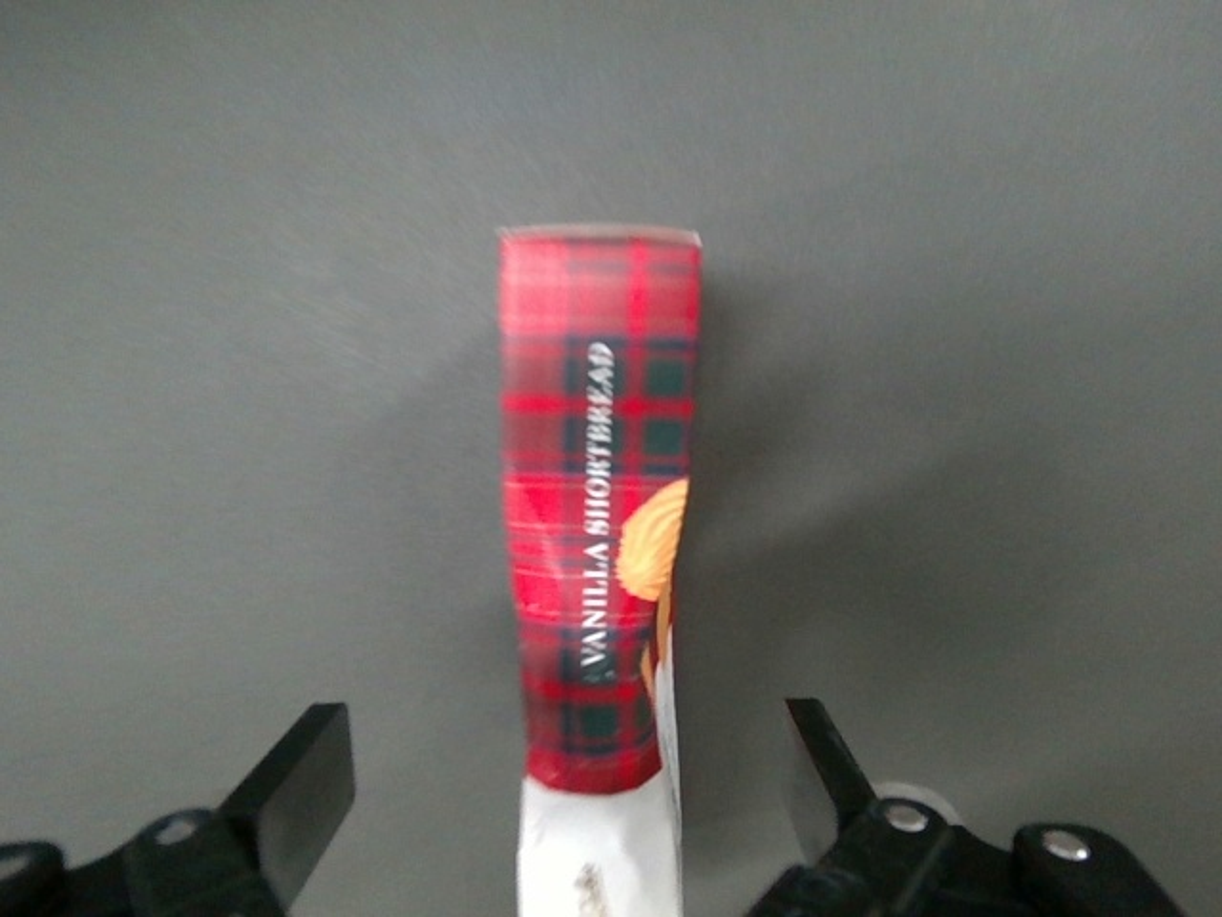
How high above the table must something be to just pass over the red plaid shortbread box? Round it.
10 cm
